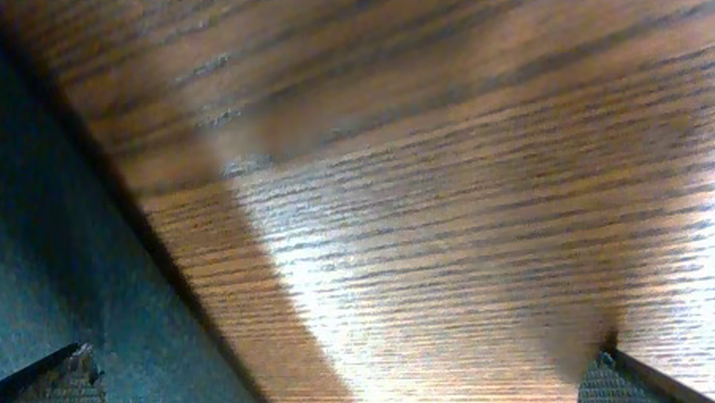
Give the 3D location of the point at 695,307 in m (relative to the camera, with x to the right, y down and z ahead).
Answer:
(0.055, 0.017, 0.086)

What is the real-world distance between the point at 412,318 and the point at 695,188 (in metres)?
0.06

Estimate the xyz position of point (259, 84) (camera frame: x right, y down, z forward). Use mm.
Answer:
(-18, -21, 93)

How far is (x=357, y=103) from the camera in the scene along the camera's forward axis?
0.09m

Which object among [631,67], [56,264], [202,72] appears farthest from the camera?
[56,264]

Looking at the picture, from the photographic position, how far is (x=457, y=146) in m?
0.09

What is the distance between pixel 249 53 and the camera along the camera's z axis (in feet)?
0.30

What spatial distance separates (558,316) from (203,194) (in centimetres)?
7.5

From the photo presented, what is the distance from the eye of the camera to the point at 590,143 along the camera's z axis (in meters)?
0.08

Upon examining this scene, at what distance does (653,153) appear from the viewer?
0.250 ft

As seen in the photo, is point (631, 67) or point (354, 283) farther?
point (354, 283)

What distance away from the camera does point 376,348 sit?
4.56 inches

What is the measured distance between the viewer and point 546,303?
95mm

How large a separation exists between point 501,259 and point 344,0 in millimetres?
52

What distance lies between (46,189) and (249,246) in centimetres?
5.1

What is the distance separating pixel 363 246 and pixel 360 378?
3.8cm

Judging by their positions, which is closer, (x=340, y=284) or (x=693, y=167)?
(x=693, y=167)

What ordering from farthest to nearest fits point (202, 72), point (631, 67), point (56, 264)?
1. point (56, 264)
2. point (202, 72)
3. point (631, 67)

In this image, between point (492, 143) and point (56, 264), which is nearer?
point (492, 143)

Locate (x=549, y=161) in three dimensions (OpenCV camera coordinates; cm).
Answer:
(3.0, -0.6, 8.2)

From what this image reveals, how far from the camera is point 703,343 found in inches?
3.49

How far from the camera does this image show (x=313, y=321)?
0.390 ft

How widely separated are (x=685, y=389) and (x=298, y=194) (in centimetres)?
7.1
